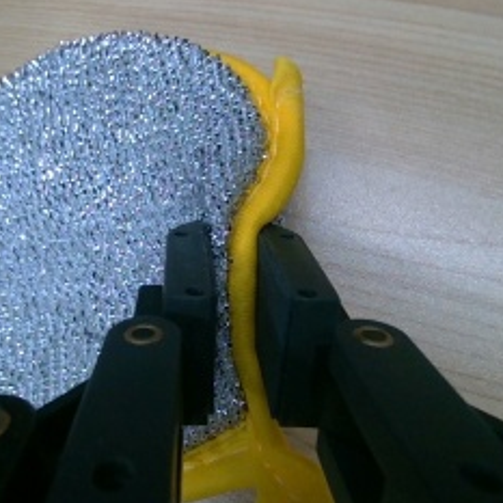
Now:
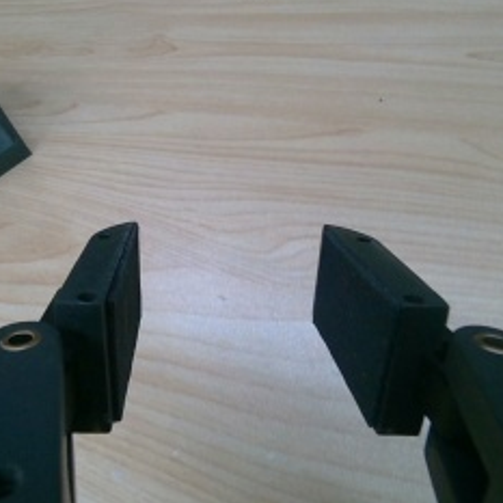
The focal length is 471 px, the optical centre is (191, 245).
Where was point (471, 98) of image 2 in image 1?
out of view
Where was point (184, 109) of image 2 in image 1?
hidden
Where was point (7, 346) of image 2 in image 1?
on the gripper
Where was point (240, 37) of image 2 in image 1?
out of view
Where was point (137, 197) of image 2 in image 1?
hidden
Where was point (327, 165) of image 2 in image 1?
out of view
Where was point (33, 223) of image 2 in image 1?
out of view
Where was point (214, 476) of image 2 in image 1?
out of view
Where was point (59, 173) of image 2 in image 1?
hidden
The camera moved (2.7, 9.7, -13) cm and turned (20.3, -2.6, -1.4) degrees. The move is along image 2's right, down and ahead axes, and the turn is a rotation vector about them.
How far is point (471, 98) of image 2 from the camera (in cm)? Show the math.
In image 1: out of view, so can't triangulate
Depth ≈ 22.3 cm
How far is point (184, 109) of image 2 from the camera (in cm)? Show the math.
In image 1: hidden, so can't triangulate
Depth ≈ 27.6 cm
